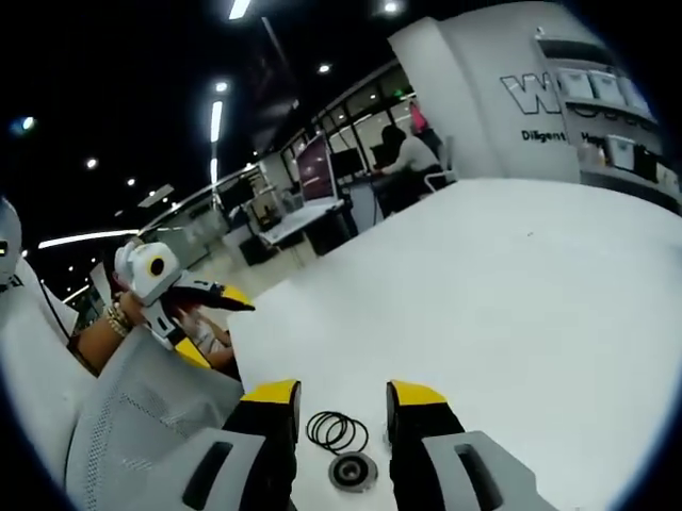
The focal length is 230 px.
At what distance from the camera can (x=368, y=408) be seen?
8.20 inches

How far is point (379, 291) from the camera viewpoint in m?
0.40

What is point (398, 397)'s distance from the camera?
0.08m

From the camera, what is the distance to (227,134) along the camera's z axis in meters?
3.22

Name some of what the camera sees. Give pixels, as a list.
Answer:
- rings (338, 431)

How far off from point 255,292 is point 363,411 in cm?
260.5

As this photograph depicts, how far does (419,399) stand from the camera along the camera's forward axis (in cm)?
7.9

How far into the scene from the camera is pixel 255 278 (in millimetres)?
2990

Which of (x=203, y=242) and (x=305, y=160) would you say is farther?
(x=203, y=242)

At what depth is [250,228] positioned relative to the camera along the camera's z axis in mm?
3464

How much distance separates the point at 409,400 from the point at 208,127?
4.08m

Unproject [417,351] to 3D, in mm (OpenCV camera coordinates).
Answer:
(89, 99, 253)

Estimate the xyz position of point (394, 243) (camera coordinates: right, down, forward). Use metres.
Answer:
(0.128, -0.070, 0.559)

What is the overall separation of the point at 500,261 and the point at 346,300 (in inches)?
11.52

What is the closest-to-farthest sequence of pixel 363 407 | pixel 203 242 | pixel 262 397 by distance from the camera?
pixel 262 397 < pixel 363 407 < pixel 203 242

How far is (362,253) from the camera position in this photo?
0.57 metres

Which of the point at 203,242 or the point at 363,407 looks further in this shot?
the point at 203,242

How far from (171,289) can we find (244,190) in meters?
3.61
